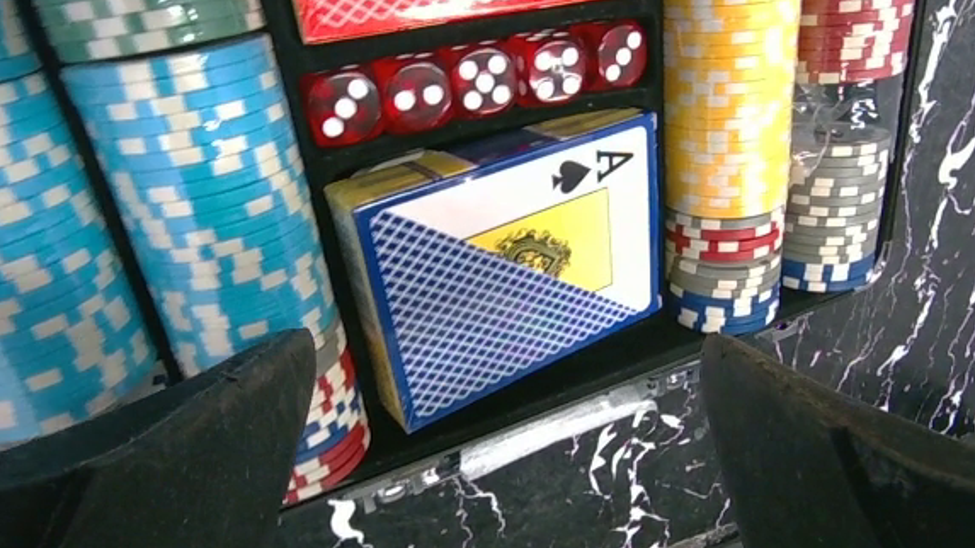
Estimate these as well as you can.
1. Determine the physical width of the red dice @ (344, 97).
0.7 inches
